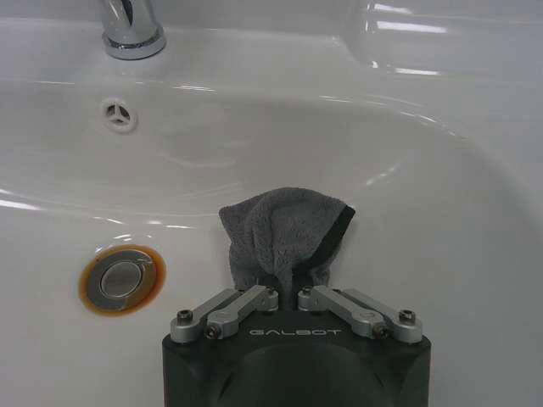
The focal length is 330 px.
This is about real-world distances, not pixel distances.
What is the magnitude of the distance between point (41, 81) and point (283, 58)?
186 millimetres

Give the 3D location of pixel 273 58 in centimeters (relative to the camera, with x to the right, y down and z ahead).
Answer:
(0.6, -12.2, 27.3)

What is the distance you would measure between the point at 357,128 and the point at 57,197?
0.27m

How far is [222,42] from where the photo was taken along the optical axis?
0.28m

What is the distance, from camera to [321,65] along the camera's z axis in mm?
269

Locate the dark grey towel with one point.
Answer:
[284,229]

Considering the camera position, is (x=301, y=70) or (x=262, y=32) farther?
(x=262, y=32)

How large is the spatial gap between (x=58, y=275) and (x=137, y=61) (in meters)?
0.19

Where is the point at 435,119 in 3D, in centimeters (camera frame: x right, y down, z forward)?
(11.8, -6.0, 22.7)

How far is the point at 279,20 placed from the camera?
0.29m

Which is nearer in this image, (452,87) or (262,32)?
(452,87)

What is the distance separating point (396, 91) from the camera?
0.25 meters

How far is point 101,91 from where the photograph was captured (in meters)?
0.25

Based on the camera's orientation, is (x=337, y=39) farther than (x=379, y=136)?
Yes

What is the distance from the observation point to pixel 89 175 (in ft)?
0.95

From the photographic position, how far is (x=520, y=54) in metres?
0.26

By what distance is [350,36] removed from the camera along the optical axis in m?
0.28

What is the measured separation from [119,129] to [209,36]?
0.375 ft
